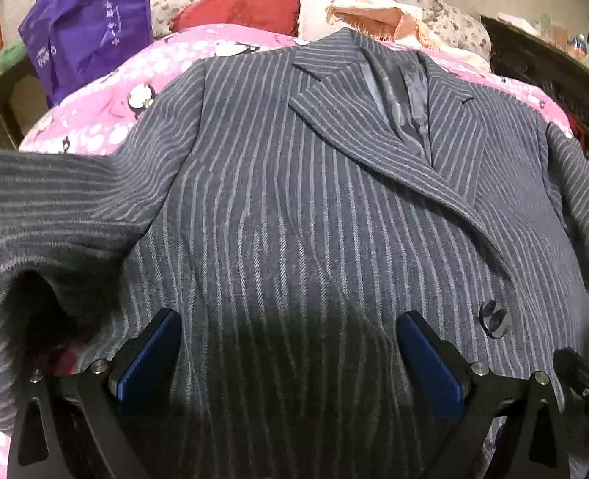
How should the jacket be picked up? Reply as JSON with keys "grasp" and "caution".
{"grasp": "pinch a fold of the fabric and lift slowly", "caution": "avoid pulling on the button"}

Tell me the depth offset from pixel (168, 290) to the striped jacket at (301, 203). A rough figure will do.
roughly 4 cm

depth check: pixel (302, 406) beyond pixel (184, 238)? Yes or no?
no

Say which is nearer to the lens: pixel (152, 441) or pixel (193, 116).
pixel (152, 441)

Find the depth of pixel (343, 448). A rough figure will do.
roughly 7 cm

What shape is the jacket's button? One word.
Round

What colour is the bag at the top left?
Purple

